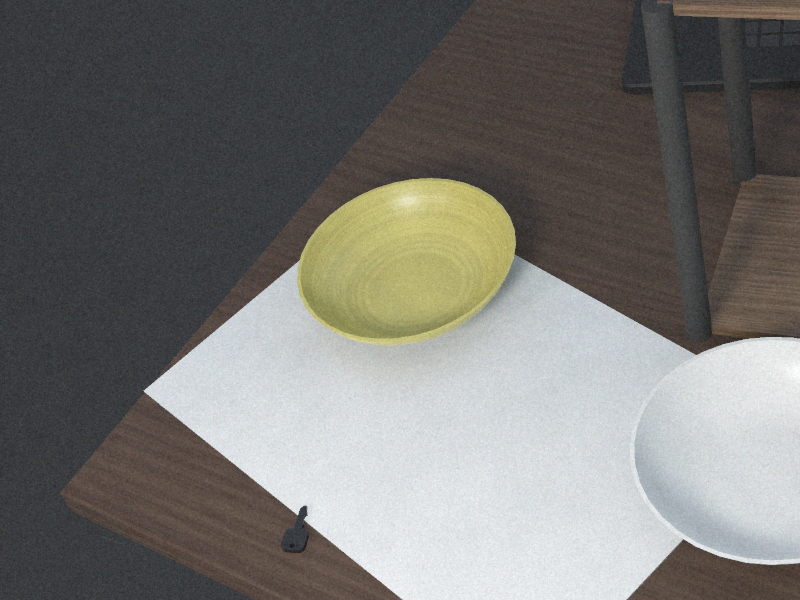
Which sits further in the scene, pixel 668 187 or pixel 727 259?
pixel 727 259

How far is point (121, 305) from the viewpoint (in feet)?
7.918

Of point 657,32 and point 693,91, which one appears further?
point 693,91

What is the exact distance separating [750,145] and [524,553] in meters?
0.385

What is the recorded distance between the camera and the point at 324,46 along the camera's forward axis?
2.768m

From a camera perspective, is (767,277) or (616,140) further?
(616,140)

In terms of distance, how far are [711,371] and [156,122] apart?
73.14 inches

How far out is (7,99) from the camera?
2893 millimetres

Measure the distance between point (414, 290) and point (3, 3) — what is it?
7.273ft

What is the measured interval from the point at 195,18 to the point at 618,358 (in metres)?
2.009

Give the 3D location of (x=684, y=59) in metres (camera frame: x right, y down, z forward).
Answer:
(0.252, -0.213, 1.302)

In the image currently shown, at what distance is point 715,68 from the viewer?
1.284 meters

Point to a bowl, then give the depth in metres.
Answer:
[406,261], 1.221 metres

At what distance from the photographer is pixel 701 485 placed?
1.007 meters

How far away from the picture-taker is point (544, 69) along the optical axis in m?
1.357

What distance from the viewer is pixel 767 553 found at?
947 millimetres

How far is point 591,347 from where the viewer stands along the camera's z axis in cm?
111.8

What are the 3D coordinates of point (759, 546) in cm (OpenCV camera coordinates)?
(23.4, 16.1, 95.8)
